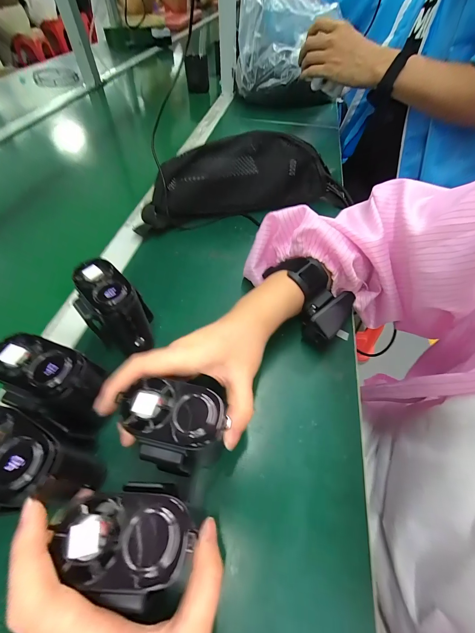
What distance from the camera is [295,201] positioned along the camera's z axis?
1.493ft

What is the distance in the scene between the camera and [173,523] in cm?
13.5

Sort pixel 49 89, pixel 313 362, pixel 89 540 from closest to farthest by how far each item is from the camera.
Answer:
pixel 89 540 → pixel 313 362 → pixel 49 89

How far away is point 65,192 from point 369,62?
1177 mm

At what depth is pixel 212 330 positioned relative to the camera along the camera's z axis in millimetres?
227

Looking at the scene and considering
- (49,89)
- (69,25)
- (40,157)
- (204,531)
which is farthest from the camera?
(40,157)

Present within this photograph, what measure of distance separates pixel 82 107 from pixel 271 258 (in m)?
0.999

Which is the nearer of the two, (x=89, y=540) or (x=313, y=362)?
(x=89, y=540)

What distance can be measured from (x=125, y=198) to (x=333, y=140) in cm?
92.7

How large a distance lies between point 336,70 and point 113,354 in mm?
649

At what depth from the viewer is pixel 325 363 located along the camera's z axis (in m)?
0.281

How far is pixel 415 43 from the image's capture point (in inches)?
21.46

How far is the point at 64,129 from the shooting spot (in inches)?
37.59

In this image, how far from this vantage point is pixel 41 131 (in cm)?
92.6

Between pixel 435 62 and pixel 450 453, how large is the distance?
63.6 cm

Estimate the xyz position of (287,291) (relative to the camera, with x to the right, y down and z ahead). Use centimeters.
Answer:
(4.9, -2.5, 26.4)

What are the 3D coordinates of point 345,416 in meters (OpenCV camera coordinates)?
(0.100, 0.093, 0.249)

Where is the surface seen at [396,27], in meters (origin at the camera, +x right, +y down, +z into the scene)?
(0.337, -0.613, 0.573)

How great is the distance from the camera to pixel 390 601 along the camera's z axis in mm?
242

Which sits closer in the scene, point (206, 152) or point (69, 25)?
point (206, 152)

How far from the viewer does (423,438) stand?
0.250m

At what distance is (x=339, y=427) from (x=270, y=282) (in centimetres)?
15.1

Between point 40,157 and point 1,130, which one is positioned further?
point 40,157
